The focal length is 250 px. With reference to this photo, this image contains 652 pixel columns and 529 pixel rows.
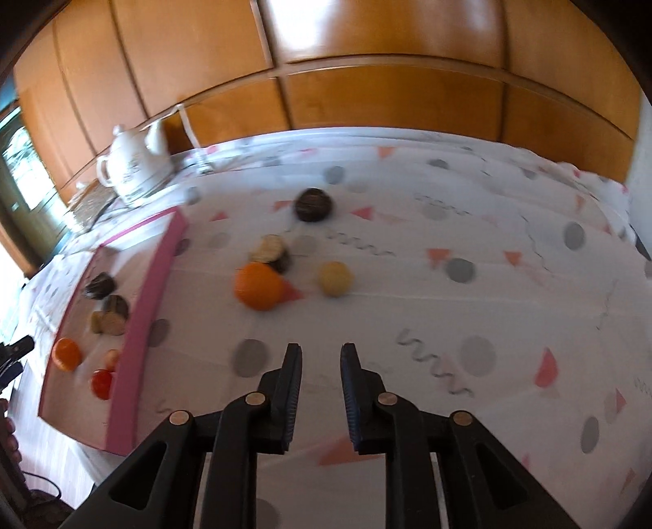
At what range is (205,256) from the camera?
255mm

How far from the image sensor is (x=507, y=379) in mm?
130

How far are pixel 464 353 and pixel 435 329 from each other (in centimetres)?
2.9

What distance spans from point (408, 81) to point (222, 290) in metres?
0.410

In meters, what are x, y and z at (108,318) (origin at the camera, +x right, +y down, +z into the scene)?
(-0.208, 0.033, 0.178)

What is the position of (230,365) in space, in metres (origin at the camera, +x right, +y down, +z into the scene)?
(-0.067, 0.060, 0.171)

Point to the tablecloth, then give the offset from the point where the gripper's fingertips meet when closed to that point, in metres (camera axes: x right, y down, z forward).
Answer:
[468,325], offset (0.110, -0.005, 0.034)

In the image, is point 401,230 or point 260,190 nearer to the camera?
point 401,230

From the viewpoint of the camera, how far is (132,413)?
14.0 cm

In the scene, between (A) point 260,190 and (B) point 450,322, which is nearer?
(B) point 450,322

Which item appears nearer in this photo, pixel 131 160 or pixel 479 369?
pixel 479 369

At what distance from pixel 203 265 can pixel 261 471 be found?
20.6 cm

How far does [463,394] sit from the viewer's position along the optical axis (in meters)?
0.133

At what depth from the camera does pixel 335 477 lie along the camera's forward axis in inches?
4.45

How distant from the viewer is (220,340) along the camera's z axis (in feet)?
0.611

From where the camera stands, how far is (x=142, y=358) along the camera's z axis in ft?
0.571

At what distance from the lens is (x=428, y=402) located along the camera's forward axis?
136mm

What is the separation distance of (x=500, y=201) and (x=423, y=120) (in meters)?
0.222
